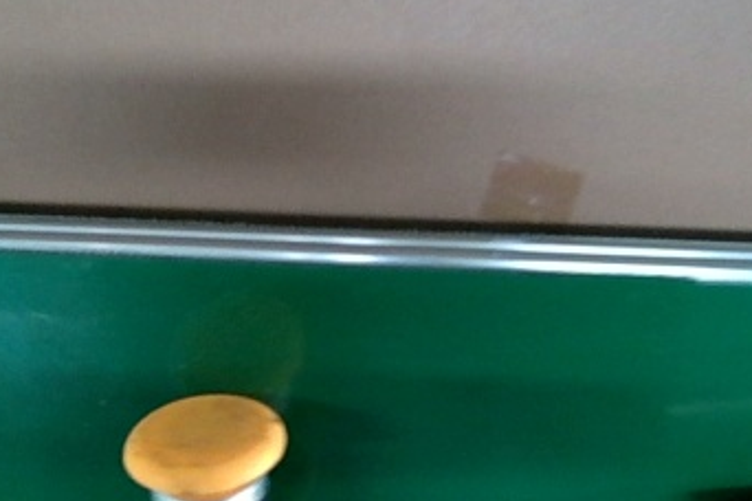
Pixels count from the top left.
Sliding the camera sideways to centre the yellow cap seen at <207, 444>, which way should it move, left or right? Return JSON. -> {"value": "left"}
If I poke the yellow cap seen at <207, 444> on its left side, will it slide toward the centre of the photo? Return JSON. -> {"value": "yes"}
